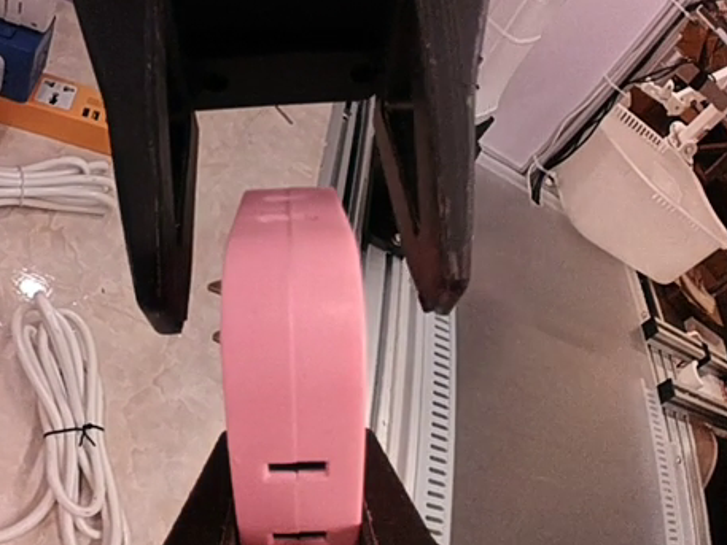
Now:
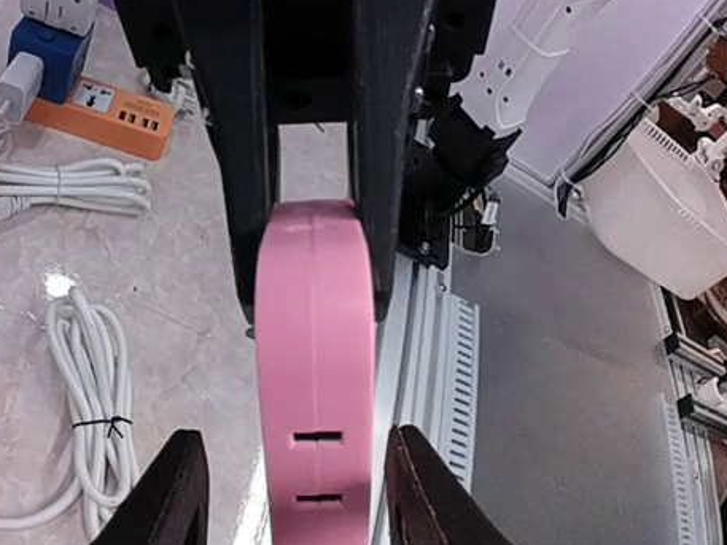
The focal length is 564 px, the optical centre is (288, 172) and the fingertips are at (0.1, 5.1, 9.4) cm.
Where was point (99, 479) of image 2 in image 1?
[73, 489]
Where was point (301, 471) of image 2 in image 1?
[278, 505]
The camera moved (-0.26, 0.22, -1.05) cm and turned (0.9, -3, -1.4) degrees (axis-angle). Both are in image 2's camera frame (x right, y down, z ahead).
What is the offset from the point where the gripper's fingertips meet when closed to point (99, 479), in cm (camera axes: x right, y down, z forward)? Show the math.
In image 1: (73, 489)
Lens distortion: too large to triangulate
Depth by eye ≈ 28.4 cm
Right of the camera ≈ -11.1 cm
Down from the camera ≈ 18.0 cm
Offset = (right, down, depth) - fingertips = (-11.1, 18.0, 28.4) - (0.1, 5.1, 9.4) = (-11.2, 12.9, 19.0) cm
Would the fingertips close on that exact spot? no
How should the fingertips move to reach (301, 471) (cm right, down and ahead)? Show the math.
In image 1: (278, 505)
Lens distortion: too large to triangulate
Depth by eye ≈ 8.6 cm
Right of the camera ≈ 0.2 cm
Down from the camera ≈ 5.1 cm
Offset = (right, down, depth) - fingertips = (0.2, 5.1, 8.6) - (0.1, 5.1, 9.4) = (0.1, 0.0, -0.8) cm
Would the fingertips close on that exact spot? yes
